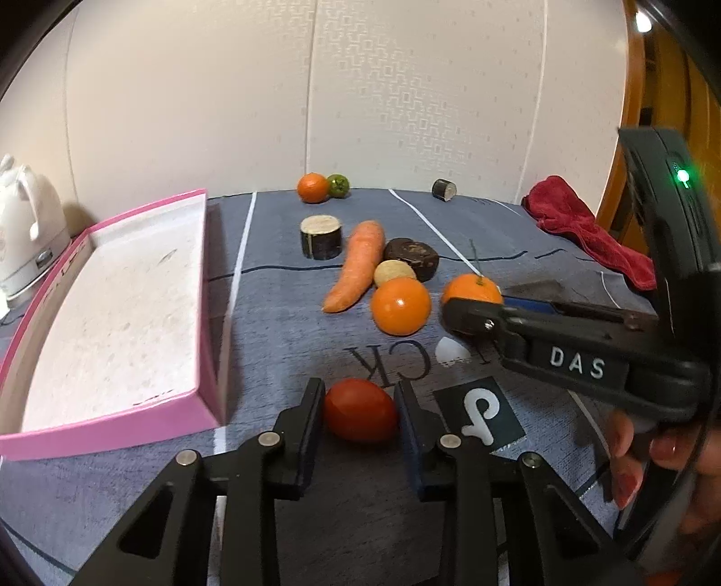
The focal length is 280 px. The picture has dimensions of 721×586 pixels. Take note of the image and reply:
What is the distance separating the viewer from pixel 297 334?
0.511 feet

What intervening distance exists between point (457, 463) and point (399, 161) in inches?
15.70

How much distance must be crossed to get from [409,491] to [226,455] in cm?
7.2

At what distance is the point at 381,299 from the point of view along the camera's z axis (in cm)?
15.0

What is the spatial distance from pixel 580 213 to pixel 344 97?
0.436 meters

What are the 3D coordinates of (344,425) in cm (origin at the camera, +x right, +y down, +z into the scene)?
(-0.5, 4.2, 10.0)

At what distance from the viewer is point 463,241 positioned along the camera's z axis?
0.893 feet

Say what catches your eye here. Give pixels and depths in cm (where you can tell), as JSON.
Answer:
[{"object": "small red tomato", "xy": [360, 409], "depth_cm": 9.9}, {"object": "shallow pink box", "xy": [112, 325]}]

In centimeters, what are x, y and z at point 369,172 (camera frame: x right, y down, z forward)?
(1.6, -20.6, 36.3)

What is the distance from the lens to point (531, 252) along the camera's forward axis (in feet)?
0.887

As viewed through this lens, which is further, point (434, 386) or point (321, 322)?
point (321, 322)

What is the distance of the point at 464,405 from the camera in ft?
0.422

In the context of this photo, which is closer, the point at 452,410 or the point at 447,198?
the point at 452,410

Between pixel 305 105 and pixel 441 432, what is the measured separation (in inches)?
14.86

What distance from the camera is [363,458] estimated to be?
4.15 inches

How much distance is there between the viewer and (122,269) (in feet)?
0.632

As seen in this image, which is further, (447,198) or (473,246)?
(447,198)

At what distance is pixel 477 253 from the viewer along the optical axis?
25.4cm
